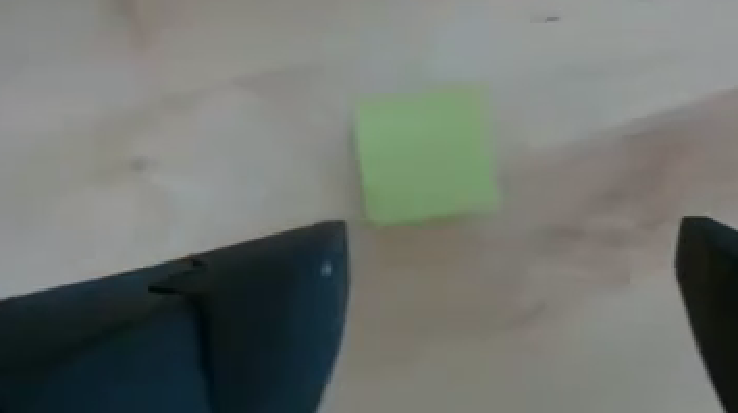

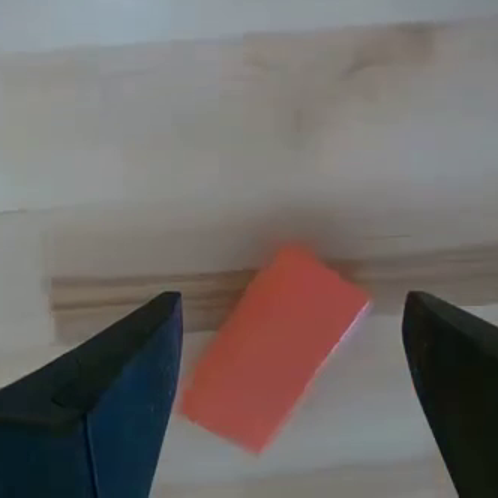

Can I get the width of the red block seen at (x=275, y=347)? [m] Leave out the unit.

0.032

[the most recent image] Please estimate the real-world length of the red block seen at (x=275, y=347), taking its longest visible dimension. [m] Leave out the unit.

0.061

